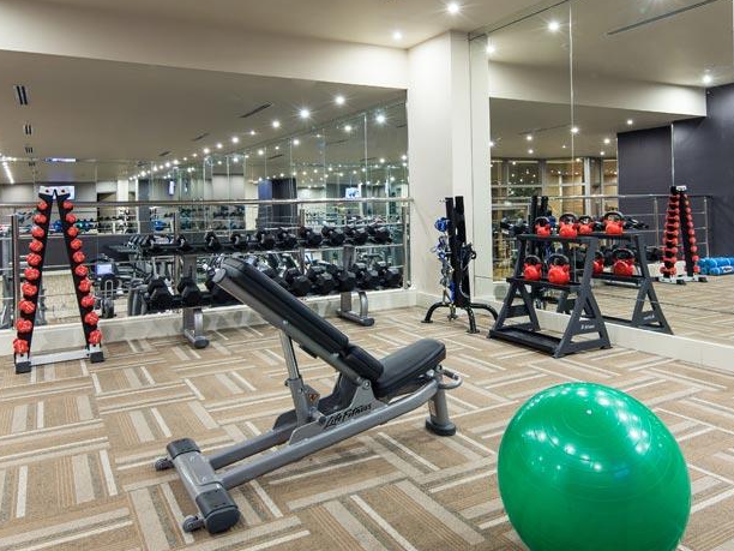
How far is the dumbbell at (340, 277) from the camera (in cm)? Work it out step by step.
Edge pixels: (319, 262), (354, 289)
Actual size ≈ 39.7 cm
Size in the image = √((354 - 319)² + (289 - 262)²) = 44 px
Focal length ≈ 640 px
Depth = focal length × actual size / size in the image = 640 × 39.7 / 44 = 577.5 cm
